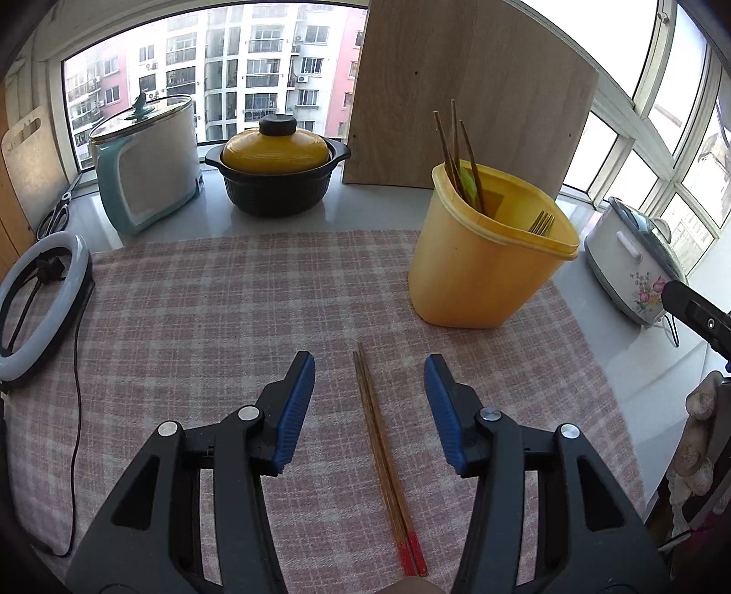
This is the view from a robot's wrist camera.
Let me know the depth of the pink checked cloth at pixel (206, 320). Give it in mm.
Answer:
240 millimetres
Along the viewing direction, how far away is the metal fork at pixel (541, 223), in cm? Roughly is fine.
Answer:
26 centimetres
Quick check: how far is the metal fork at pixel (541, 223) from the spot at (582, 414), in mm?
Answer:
233 millimetres
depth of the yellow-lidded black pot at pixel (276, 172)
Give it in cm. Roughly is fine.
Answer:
30 centimetres
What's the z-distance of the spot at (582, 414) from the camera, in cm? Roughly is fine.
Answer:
24 centimetres
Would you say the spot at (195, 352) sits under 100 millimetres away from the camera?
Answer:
No
